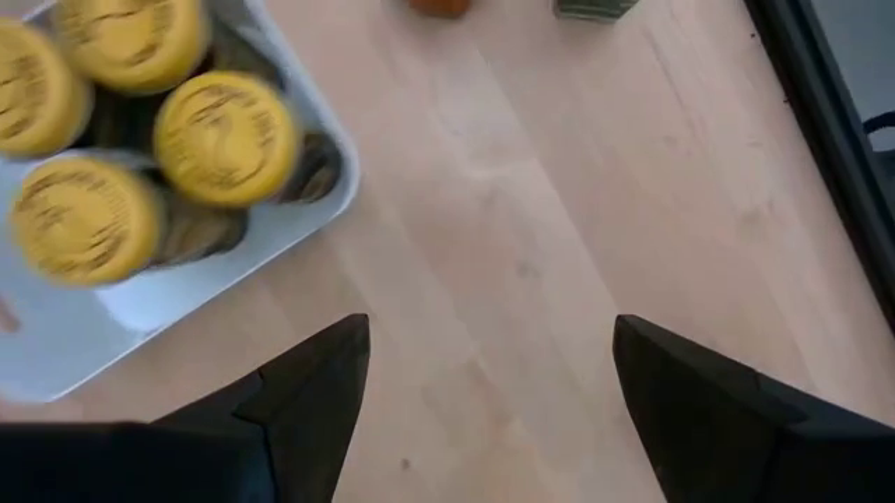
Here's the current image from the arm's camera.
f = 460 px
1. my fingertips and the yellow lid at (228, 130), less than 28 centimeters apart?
yes
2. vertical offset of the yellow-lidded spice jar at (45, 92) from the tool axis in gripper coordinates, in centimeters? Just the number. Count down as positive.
-5.4
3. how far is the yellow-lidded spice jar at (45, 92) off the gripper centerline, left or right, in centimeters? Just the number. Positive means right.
-15.6
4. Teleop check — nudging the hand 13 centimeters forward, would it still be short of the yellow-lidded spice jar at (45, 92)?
no
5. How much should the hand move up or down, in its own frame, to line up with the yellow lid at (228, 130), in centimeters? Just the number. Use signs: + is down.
-4.0
